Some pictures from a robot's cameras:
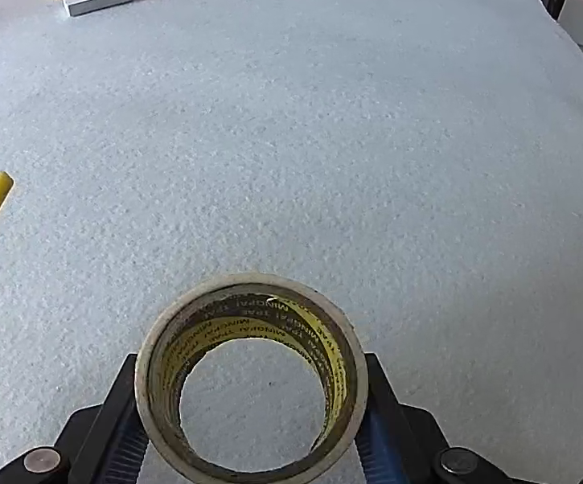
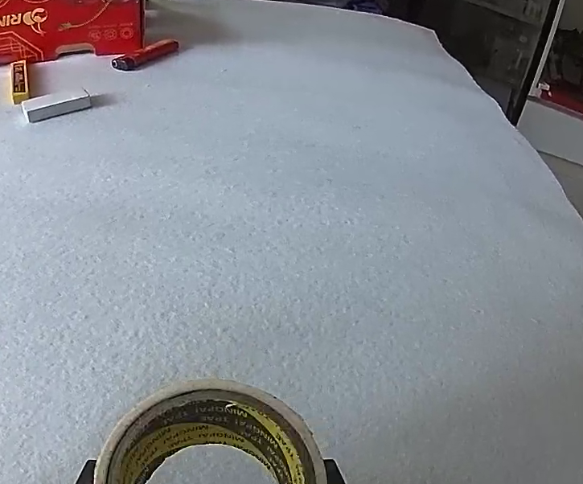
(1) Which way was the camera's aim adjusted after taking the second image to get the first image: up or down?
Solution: down
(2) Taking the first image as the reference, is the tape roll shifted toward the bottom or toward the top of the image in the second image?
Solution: toward the bottom
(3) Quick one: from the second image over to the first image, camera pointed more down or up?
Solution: down
